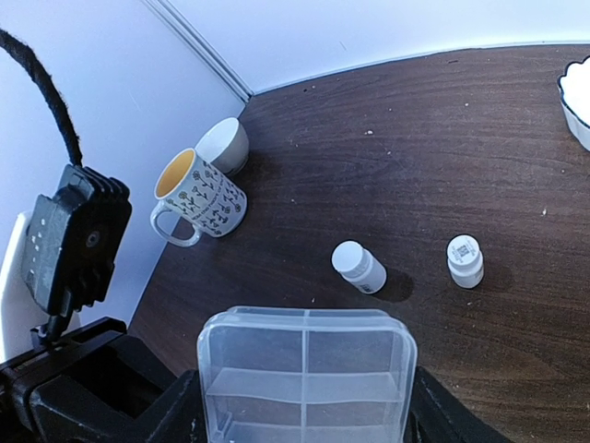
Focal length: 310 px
**Question:** Let me know the depth of pixel (252, 353). Measure in inches. Digits only.
**Answer:** 3.4

**Question:** Say how far pixel (195, 161) is from pixel (126, 84). Measure in inches. Digits only.
**Answer:** 12.5

**Question:** Let me know the depth of pixel (124, 105). Measure in inches. Digits only.
**Answer:** 20.9

**Question:** Please determine whether pixel (195, 161) is closer to the camera than pixel (108, 180). (yes/no)
**Answer:** No.

**Question:** Is pixel (85, 60) nearer than 29 inches to the camera or not? (yes/no)
**Answer:** Yes.

**Question:** Depth to pixel (70, 47), please. Measure in inches. Digits only.
**Answer:** 16.6

